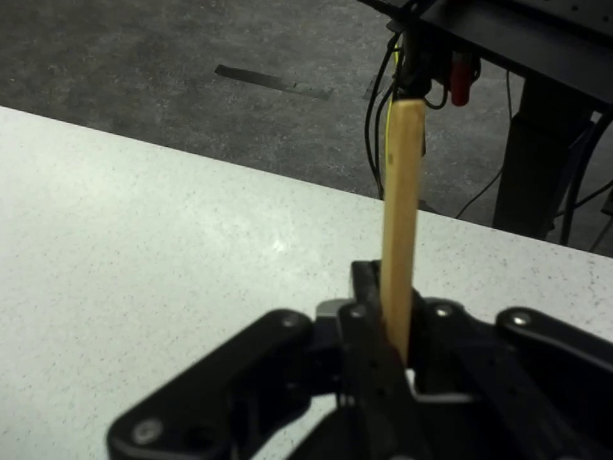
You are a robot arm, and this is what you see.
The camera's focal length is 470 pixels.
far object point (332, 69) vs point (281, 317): point (332, 69)
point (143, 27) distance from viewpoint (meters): 1.9
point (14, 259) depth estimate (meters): 0.4
